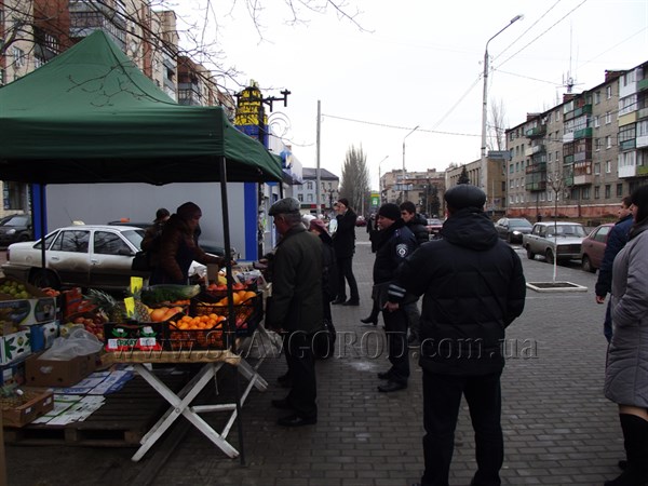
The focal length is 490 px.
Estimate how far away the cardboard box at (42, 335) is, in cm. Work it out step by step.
Edge pixels: (57, 321), (32, 352)
Physical size ~ 38.7 cm
Apparent size = sqrt((57 - 32)**2 + (352 - 321)**2) = 40 px
Depth = focal length * physical size / apparent size = 490 * 38.7 / 40 = 474.1 cm
